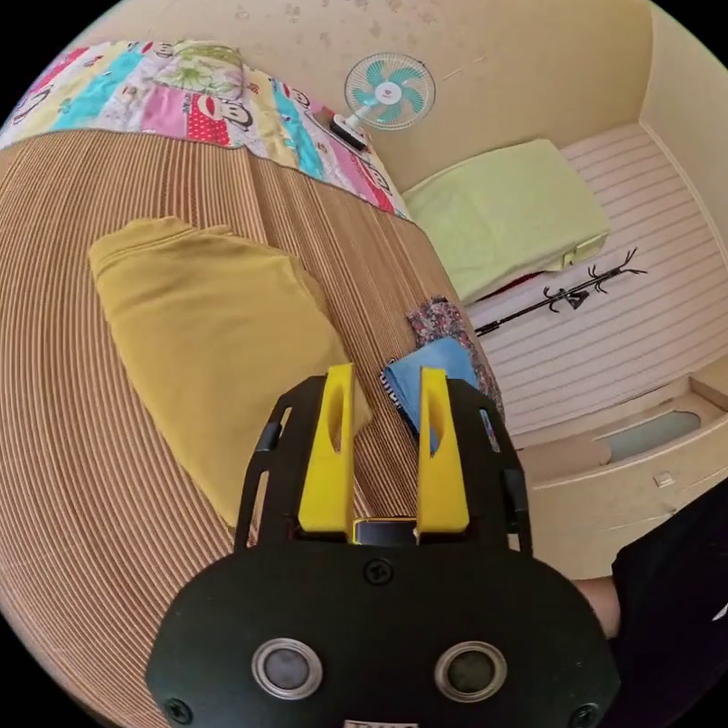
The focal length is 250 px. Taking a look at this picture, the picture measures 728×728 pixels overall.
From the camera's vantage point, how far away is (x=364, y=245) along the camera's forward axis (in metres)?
0.610

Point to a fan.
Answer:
(390,94)

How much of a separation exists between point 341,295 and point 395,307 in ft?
0.572

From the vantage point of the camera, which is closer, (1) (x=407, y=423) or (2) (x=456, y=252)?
(1) (x=407, y=423)

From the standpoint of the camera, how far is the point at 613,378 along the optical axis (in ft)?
4.996

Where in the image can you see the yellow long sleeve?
(205, 328)

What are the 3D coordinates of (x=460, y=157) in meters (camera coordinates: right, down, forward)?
(0.653, -1.504, 1.402)

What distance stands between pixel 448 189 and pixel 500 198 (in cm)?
38.7

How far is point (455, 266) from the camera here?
5.650 ft

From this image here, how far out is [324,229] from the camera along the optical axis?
20.26 inches

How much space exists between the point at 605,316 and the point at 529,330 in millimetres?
694

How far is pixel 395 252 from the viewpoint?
2.368 feet

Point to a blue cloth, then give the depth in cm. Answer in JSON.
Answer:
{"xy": [446, 354], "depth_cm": 55.7}

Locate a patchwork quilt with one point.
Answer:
[180,97]

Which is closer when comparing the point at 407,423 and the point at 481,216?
the point at 407,423

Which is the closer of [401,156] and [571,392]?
[401,156]

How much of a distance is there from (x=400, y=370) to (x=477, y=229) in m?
1.654

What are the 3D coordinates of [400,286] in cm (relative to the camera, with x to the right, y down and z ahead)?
(9.4, -20.9, 66.1)

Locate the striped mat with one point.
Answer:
(35, 437)

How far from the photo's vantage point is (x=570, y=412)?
186.7cm

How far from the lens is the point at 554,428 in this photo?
1.981 metres

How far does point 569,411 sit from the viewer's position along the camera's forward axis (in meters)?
1.868
